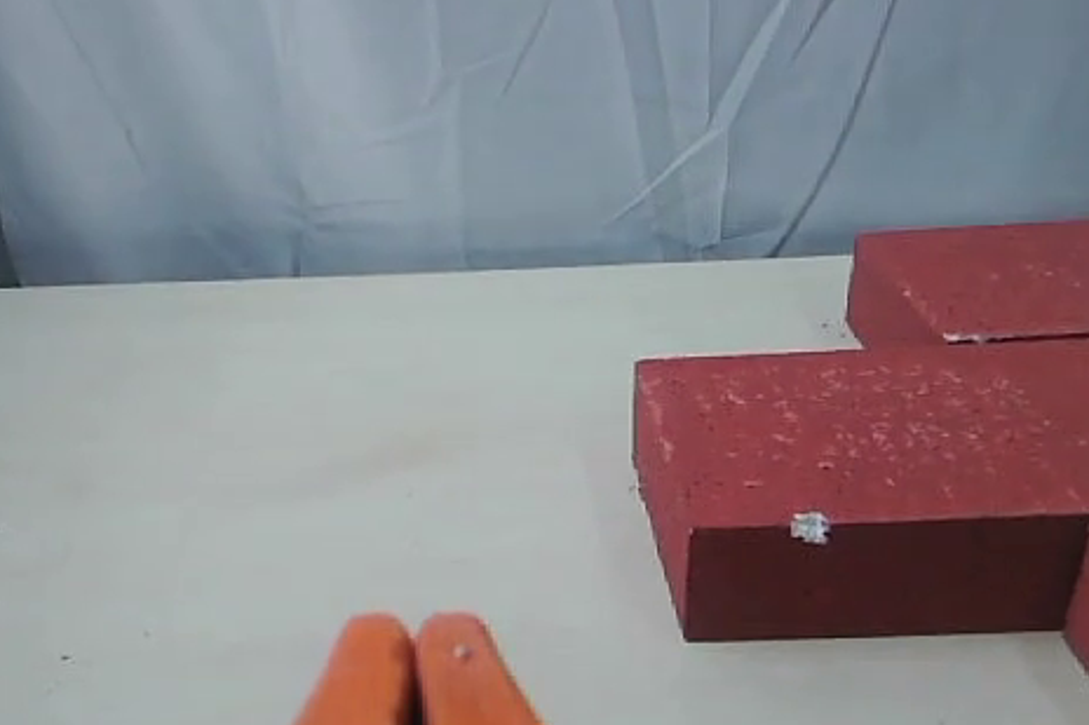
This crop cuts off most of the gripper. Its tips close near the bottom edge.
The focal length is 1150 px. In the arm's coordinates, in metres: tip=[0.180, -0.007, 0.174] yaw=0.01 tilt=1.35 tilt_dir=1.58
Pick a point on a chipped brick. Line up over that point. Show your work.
Chipped brick: pixel (874, 475)
Where the gripper would land: below the image
Offset right in the image ~ 0.161 m
Offset up in the image ~ 0.238 m
Image right, in the arm's axes = (cos(yaw), sin(yaw)) = (cos(0.01), sin(0.01)) = (1.000, 0.010)
Image up, in the arm's axes = (-sin(yaw), cos(yaw)) = (-0.010, 1.000)
Move = offset right * image right + offset up * image up = 0.161 * (1.000, 0.010) + 0.238 * (-0.010, 1.000) = (0.159, 0.240) m
Target = tip + move = (0.180, -0.007) + (0.159, 0.240) = (0.339, 0.233) m
Distance to move = sqrt(0.159**2 + 0.240**2) = 0.288 m
Lined up before the move (within 0.02 m)? 0.288 >= 0.02, so no
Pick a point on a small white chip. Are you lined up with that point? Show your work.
Small white chip: pixel (810, 529)
Where the gripper would land: below the image
Offset right in the image ~ 0.133 m
Offset up in the image ~ 0.215 m
Image right, in the arm's axes = (cos(yaw), sin(yaw)) = (cos(0.01), sin(0.01)) = (1.000, 0.010)
Image up, in the arm's axes = (-sin(yaw), cos(yaw)) = (-0.010, 1.000)
Move = offset right * image right + offset up * image up = 0.133 * (1.000, 0.010) + 0.215 * (-0.010, 1.000) = (0.131, 0.216) m
Target = tip + move = (0.180, -0.007) + (0.131, 0.216) = (0.311, 0.209) m
Distance to move = sqrt(0.131**2 + 0.216**2) = 0.253 m
Lined up (within 0.02 m)? 0.253 >= 0.02, so no
